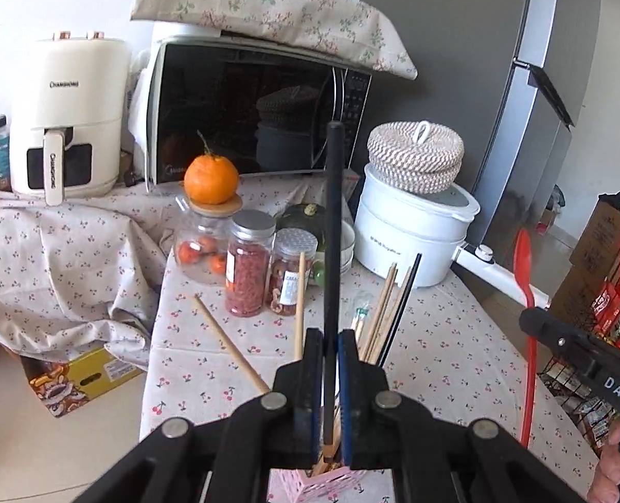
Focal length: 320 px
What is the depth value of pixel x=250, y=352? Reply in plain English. About 15.5 inches.
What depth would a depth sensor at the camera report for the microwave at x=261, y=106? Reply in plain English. It's about 20.7 inches away.
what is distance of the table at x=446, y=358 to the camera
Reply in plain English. The table at x=446, y=358 sits about 17.4 inches away.
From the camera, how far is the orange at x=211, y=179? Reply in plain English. Maybe 16.5 inches.
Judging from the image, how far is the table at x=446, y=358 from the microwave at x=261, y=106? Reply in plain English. Somewhere around 20.9 inches.
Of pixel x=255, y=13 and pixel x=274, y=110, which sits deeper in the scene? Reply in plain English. Pixel x=274, y=110 is farther.
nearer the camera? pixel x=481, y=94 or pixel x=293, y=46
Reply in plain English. Pixel x=293, y=46 sits closer.
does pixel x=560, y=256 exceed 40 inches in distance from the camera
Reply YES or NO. YES
